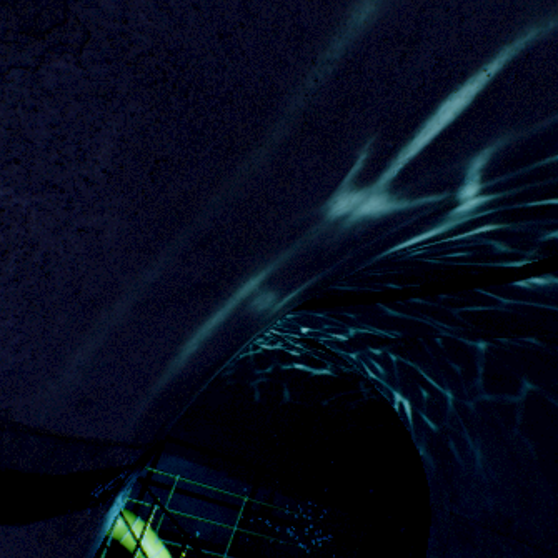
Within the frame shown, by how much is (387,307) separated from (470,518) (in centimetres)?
300

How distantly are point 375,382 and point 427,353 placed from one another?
4.95 ft

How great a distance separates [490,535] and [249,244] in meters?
5.66

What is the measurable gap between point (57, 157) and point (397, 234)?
127 centimetres

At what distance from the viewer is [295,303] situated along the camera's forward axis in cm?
205

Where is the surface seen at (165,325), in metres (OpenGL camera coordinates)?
(-0.27, -0.12, -1.29)

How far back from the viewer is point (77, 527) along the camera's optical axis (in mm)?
1437

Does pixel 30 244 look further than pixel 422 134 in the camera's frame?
No

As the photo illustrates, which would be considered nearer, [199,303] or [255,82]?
[255,82]

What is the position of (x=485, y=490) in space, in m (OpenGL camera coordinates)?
(2.29, -2.36, -5.71)

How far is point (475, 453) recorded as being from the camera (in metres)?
5.81

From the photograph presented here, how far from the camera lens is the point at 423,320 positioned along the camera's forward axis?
4661 mm

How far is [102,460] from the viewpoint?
1.40 meters

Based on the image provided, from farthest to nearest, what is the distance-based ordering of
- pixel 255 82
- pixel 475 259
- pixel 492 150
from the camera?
pixel 475 259, pixel 492 150, pixel 255 82

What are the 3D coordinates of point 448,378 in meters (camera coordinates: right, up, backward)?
(1.86, -1.12, -5.74)

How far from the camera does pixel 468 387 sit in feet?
18.2

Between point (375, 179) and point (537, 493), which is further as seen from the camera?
point (537, 493)

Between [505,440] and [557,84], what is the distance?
4.86 metres

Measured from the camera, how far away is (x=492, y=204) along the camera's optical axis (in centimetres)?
203

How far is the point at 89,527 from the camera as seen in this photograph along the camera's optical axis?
4.91ft

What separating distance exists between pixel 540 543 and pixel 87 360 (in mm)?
5479

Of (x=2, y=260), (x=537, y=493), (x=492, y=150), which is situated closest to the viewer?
(x=2, y=260)

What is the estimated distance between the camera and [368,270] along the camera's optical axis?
3634mm
